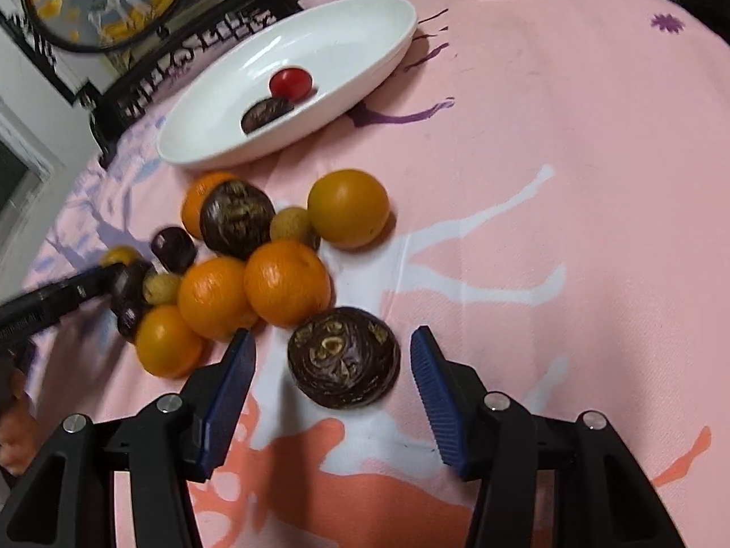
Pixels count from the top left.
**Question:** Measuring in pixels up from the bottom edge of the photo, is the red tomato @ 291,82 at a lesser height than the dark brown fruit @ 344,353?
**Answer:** no

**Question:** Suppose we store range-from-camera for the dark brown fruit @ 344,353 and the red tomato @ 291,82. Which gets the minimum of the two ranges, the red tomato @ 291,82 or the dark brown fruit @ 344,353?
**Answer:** the dark brown fruit

